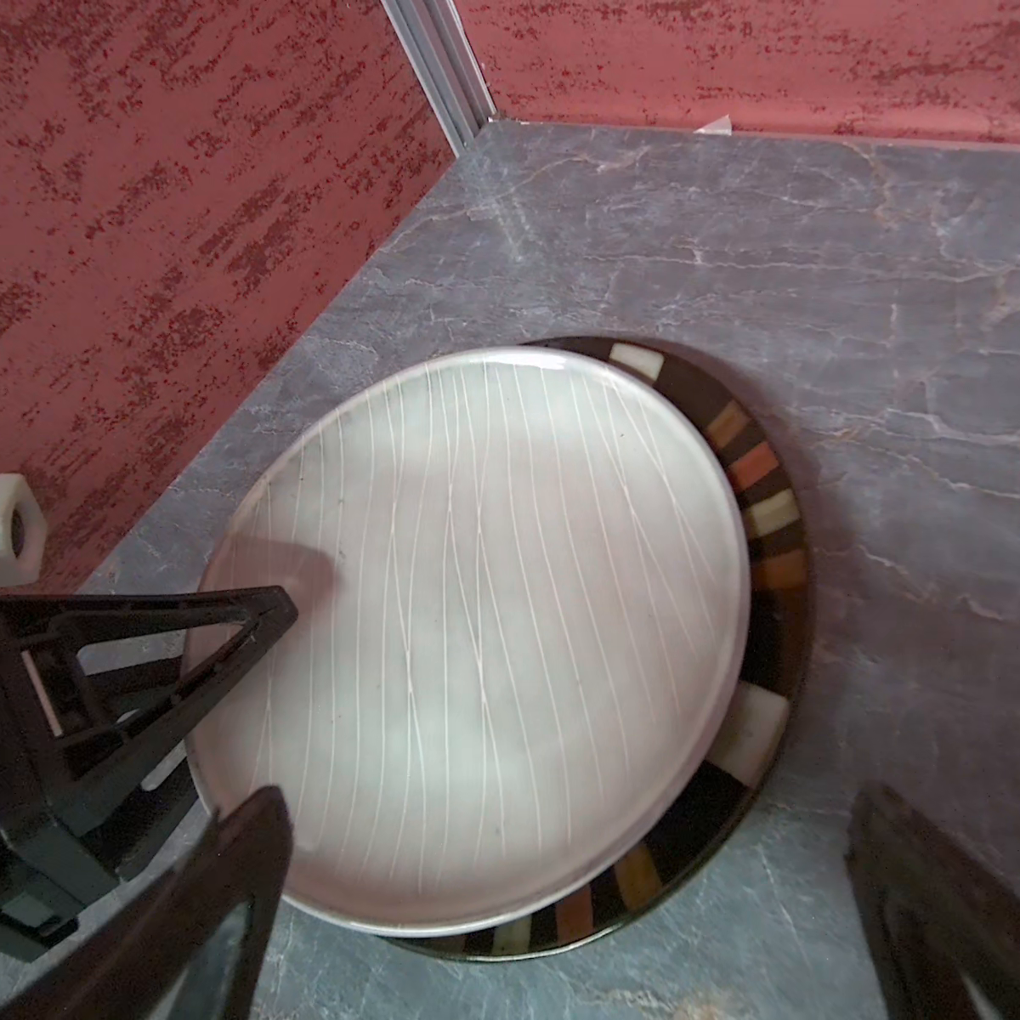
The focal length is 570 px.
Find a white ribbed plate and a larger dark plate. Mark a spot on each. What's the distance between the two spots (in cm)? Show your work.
White ribbed plate: at (478, 636), depth: about 21.6 cm
Larger dark plate: at (771, 538), depth: about 19.3 cm
Offset across the image: about 10.8 cm
Depth offset = 21.6 - 19.3 = 2.3 cm
Straight-line distance = sqrt(offset across the image^2 + depth offset^2) = sqrt(10.8^2 + 2.3^2) = 11.0 cm
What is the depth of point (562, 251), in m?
0.348
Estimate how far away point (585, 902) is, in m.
0.161
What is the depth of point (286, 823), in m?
0.096
